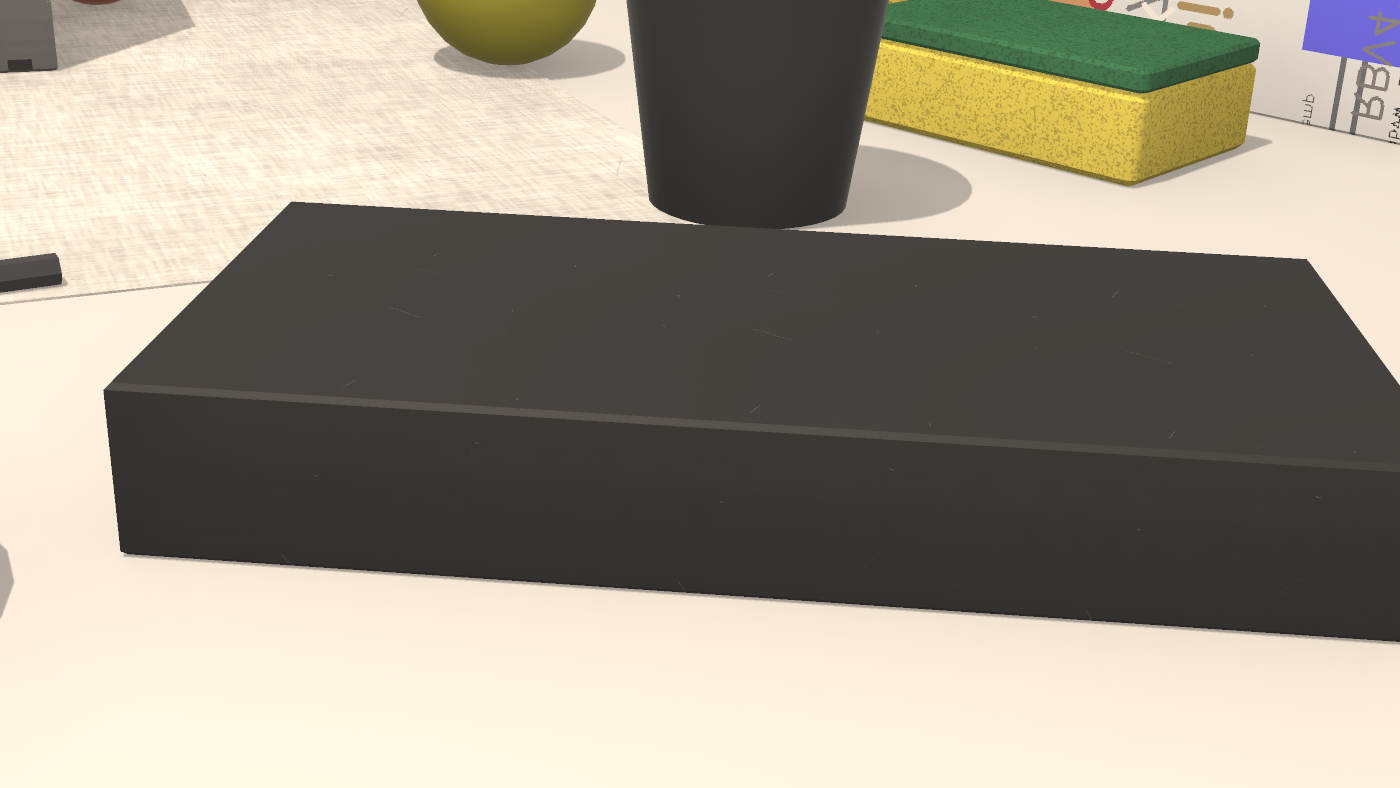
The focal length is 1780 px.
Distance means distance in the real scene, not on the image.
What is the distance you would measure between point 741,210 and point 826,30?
44 millimetres

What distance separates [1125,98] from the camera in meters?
0.44

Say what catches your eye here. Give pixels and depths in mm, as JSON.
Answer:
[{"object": "sponge", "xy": [1063, 85], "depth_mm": 448}]

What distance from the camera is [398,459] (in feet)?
0.80

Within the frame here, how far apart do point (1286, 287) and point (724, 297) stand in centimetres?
9.5

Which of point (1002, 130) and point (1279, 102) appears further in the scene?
point (1279, 102)

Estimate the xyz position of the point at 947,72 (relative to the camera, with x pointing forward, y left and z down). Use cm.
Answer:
(47.1, -6.6, -8.5)

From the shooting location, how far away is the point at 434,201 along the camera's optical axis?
0.41m

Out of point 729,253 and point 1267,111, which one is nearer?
point 729,253

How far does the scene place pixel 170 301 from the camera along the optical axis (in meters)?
0.35

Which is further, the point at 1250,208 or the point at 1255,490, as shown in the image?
the point at 1250,208

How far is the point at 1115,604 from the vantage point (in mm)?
243

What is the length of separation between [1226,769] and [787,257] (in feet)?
0.40

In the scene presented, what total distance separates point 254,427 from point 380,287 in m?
0.04

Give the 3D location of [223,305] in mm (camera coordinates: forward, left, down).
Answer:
(272, 73, -14)

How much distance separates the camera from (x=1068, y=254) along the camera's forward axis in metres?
0.31

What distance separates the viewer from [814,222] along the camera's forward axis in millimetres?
405

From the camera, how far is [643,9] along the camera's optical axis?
389mm
